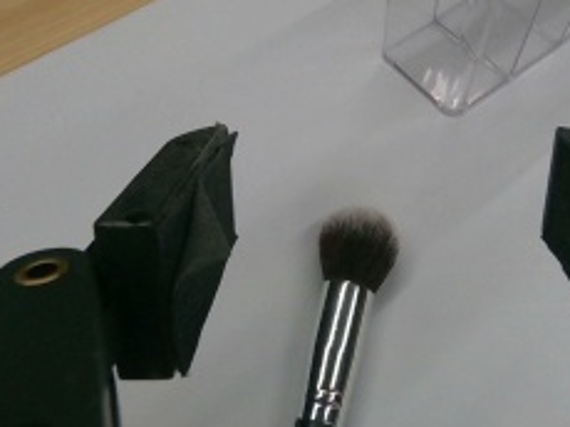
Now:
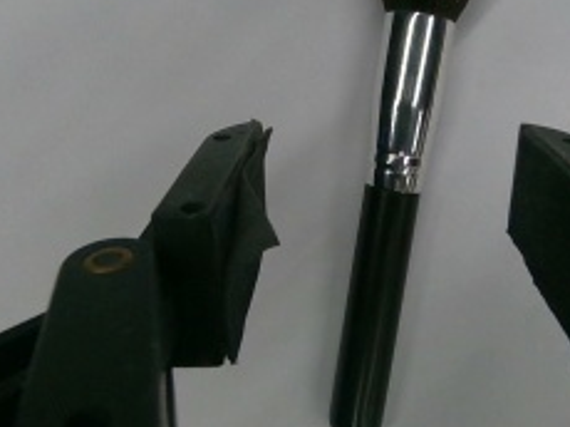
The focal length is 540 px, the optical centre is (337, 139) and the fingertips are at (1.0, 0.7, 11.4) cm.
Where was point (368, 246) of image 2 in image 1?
out of view
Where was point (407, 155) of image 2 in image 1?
[333, 391]
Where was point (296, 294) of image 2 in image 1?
out of view
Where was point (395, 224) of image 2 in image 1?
out of view
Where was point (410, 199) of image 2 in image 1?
out of view
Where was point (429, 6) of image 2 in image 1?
[355, 277]
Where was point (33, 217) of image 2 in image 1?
out of view
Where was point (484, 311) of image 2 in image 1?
out of view
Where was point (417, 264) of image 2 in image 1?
out of view
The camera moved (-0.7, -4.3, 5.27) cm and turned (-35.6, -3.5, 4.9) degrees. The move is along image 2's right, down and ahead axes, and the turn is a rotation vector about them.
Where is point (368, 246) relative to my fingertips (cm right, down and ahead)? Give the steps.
Same point in image 1: out of view, so can't triangulate
Depth by eye ≈ 15.7 cm
Right of the camera = (x - centre x) * depth / focal length = (368 - 337) * 15.7 / 540 = 0.9 cm
Down from the camera = (y - centre y) * depth / focal length = (246 - 139) * 15.7 / 540 = 3.1 cm
Offset = (right, down, depth) - fingertips = (0.9, 3.1, 15.7) - (1.0, 0.7, 11.4) = (-0.1, 2.4, 4.3) cm
Between the fingers? no
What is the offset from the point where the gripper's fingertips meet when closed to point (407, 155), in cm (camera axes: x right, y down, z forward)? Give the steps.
Same point in image 1: (333, 391)
Lens distortion: small
Without the rotation = (333, 391) rotated by (35.6, 3.5, -4.9) degrees = (372, 37)
Parallax in y = 37 - 155 = -118 px
Pixels from centre = 37 - 139 = -102 px
Depth = (focal length * move down - pixels from centre * move ahead) / parallax = (540 * (-4.3) - (-102) * 5.27) / (-118) = (-2322 - (-537.54)) / (-118) = -1784.46 / (-118) = 15.1 cm
Right of the camera = (x - centre x) * depth / focal length = (407 - 337) * 15.1 / 540 = 2.0 cm
Down from the camera = (y - centre y) * depth / focal length = (155 - 139) * 15.1 / 540 = 0.4 cm
Offset = (right, down, depth) - fingertips = (2.0, 0.4, 15.1) - (1.0, 0.7, 11.4) = (1.0, -0.3, 3.7) cm
Between the fingers? no
